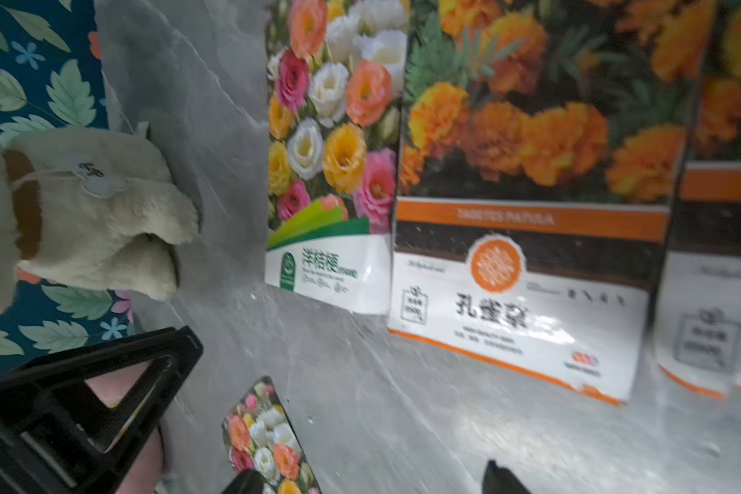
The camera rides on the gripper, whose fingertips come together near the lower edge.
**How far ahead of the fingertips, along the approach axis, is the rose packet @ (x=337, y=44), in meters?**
0.172 m

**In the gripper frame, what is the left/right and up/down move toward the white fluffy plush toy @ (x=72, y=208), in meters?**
Left: 0.233 m and up: 0.027 m

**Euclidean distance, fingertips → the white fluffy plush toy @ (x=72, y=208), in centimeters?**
31.2 cm

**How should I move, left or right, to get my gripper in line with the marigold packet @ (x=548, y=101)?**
Right

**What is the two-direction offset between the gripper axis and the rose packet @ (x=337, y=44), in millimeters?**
Left: 18 mm and up: 122 mm

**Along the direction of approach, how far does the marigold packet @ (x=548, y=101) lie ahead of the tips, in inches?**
3.5 in

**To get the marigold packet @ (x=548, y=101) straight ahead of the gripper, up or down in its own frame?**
Up

